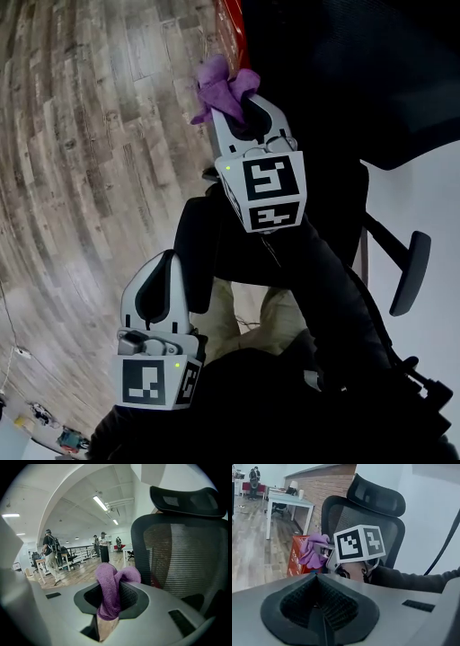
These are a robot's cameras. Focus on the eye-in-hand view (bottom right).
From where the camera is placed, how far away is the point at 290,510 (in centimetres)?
257.2

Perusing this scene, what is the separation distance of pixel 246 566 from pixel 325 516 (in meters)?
1.173

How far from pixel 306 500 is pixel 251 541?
133.3 cm

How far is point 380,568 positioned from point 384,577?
0.062ft

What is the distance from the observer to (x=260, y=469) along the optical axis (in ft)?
6.876

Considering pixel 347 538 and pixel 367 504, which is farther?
pixel 367 504

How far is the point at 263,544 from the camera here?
3.904 feet

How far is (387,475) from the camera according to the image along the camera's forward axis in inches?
20.19

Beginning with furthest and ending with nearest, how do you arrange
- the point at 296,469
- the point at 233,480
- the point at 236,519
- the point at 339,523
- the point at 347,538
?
1. the point at 296,469
2. the point at 236,519
3. the point at 233,480
4. the point at 339,523
5. the point at 347,538

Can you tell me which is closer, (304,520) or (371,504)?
(371,504)

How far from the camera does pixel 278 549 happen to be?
1.287 meters

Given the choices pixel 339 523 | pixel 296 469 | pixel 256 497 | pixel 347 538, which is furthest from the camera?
pixel 256 497

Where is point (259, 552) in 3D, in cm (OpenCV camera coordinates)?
(-118.9, 3.5, 105.6)

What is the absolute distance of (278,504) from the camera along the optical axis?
2092 millimetres

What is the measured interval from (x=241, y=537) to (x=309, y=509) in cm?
133.3

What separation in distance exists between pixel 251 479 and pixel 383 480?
4985 mm

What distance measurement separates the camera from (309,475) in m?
1.580

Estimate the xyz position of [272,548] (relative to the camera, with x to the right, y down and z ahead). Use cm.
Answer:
(-110.9, -3.5, 123.0)

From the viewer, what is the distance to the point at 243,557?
2.701 feet

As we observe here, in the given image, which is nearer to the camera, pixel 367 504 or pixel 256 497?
pixel 367 504

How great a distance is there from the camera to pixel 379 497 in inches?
18.82

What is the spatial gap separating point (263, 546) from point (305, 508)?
1160 mm

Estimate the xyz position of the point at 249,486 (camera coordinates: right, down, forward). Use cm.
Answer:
(-420.6, -287.3, 220.3)
